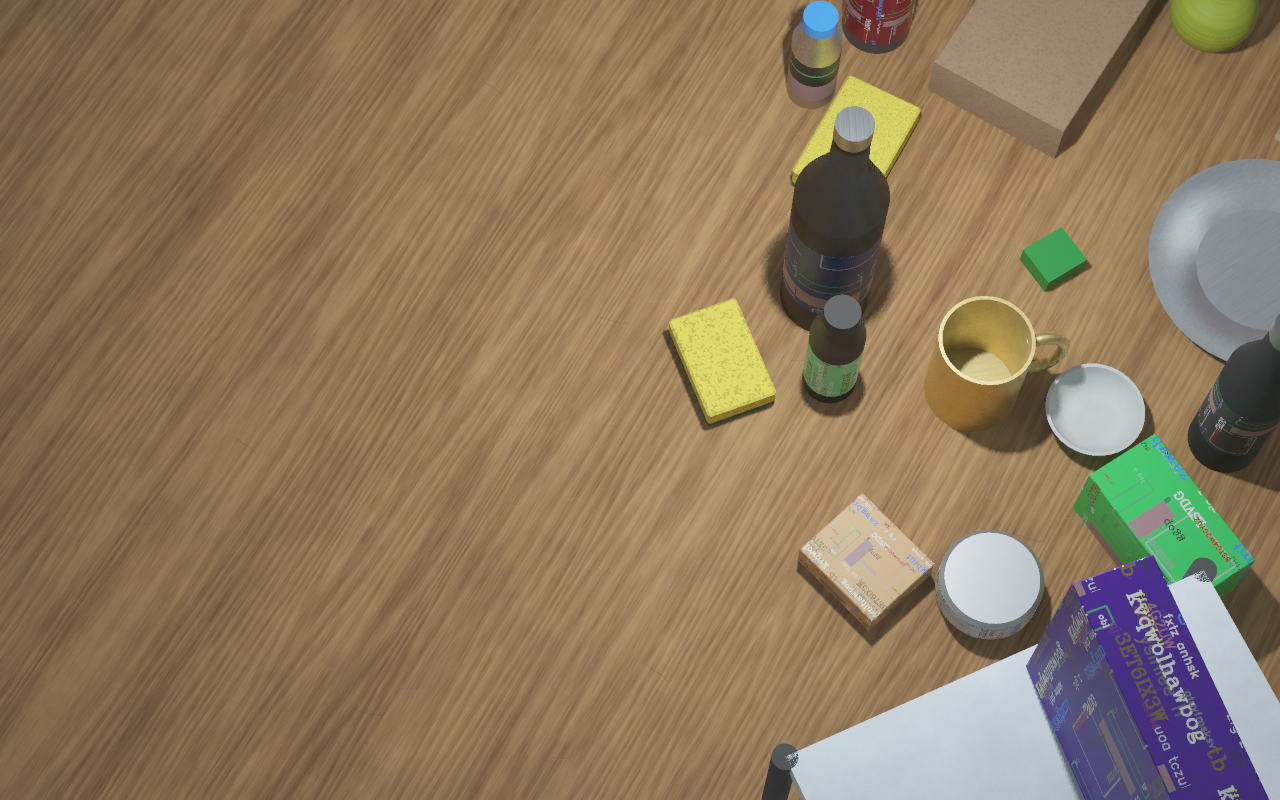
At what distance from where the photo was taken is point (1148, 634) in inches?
57.73

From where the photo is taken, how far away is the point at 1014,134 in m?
2.107

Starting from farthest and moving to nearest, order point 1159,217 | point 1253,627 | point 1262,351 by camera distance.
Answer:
point 1159,217 → point 1253,627 → point 1262,351

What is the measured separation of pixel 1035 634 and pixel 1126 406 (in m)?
0.215

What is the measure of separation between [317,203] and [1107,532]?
0.732 m

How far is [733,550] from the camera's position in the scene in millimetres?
1964

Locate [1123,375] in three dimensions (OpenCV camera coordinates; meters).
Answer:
(0.405, -0.021, 1.998)

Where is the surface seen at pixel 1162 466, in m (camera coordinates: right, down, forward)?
(0.419, 0.053, 1.912)

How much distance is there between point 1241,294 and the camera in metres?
2.050

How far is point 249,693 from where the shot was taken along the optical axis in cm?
191.6

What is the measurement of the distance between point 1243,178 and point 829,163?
463mm

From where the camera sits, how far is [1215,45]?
2106 mm

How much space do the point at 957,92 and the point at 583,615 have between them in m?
0.576

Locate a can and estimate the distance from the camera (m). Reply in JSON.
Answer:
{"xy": [989, 584], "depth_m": 1.917}

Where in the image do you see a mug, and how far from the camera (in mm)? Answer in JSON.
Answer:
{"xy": [984, 354], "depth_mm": 2028}

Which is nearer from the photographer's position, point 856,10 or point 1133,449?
point 1133,449

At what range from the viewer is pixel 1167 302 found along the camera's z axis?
2035 millimetres

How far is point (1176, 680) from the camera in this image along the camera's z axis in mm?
1455

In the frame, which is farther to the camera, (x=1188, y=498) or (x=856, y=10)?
(x=856, y=10)
